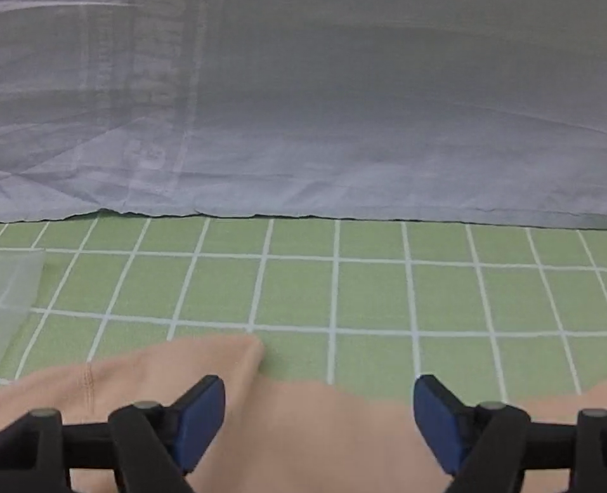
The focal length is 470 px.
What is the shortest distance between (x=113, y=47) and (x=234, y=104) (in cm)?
8.4

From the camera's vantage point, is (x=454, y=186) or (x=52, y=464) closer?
(x=52, y=464)

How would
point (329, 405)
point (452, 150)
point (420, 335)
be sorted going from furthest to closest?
point (452, 150) > point (420, 335) > point (329, 405)

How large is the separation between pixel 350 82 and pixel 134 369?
7.33 inches

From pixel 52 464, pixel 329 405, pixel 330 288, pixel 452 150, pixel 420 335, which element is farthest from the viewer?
pixel 452 150

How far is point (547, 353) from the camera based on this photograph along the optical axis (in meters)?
0.20

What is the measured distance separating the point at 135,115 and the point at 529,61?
238 millimetres

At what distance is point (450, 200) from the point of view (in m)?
0.27

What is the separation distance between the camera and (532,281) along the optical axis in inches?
9.18

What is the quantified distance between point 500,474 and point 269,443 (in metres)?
0.13

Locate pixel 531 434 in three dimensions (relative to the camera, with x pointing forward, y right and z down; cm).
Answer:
(7.9, 4.4, 3.6)

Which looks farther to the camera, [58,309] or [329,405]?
[58,309]

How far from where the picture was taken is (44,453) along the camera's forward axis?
0.07m

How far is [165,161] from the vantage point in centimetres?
29.3

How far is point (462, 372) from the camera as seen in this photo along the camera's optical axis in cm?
19.6

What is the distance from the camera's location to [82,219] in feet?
0.94

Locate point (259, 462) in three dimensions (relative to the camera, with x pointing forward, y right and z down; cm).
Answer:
(16.9, -1.8, 8.4)

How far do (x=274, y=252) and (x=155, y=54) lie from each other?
136 millimetres

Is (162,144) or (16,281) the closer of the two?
(16,281)

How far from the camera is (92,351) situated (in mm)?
210

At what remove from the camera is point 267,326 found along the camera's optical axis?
0.22 meters

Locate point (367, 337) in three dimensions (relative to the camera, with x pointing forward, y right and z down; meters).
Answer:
(0.213, 0.029, 0.042)
